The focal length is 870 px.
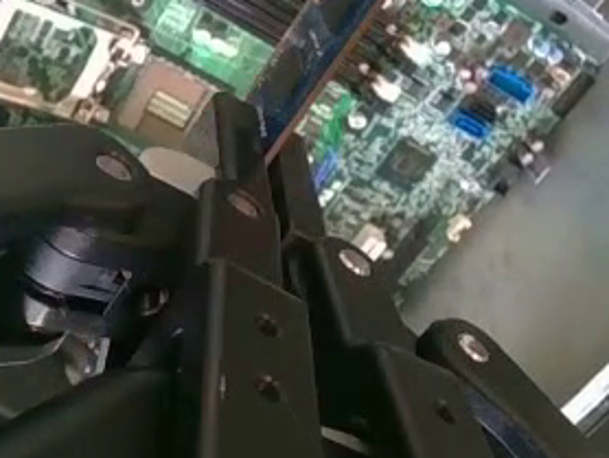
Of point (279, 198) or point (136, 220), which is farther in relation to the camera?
point (279, 198)

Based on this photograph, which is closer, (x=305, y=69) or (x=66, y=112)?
(x=305, y=69)

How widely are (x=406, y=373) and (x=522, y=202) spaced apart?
0.328 meters

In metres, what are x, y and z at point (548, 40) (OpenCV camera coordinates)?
(0.106, -0.082, 0.385)

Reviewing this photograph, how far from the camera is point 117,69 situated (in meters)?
0.371

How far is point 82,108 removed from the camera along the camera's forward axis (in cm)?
37.7

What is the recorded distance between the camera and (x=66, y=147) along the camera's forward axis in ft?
0.349

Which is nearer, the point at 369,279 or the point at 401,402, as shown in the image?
the point at 401,402

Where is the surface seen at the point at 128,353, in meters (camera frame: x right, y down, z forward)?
(-0.022, 0.016, 0.108)

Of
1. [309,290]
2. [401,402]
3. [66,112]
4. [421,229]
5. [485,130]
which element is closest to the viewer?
[401,402]

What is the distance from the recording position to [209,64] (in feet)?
1.242

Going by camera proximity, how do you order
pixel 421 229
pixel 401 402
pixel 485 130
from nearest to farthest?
pixel 401 402 → pixel 485 130 → pixel 421 229

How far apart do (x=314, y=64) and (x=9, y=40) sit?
0.844 feet

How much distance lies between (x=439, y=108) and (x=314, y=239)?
0.945 feet

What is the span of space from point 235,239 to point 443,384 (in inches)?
1.22

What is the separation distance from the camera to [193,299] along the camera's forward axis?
9.4cm

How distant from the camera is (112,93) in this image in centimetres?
37.9

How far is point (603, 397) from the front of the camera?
29.4 centimetres

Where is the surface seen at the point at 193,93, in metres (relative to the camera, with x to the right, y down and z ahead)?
(-0.050, -0.061, 0.383)

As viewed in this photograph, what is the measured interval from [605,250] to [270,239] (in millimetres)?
264

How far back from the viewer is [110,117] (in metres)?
0.385

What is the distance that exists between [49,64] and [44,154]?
0.287 m

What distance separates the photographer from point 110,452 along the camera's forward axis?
0.075 meters
